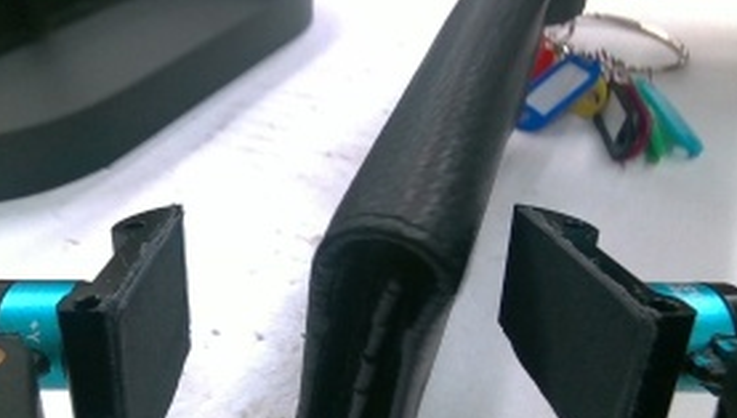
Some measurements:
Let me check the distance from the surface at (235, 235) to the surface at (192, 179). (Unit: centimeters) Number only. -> 4.1
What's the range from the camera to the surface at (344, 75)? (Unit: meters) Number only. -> 0.319
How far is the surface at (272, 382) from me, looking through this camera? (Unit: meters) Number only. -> 0.164
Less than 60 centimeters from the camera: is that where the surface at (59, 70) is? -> yes
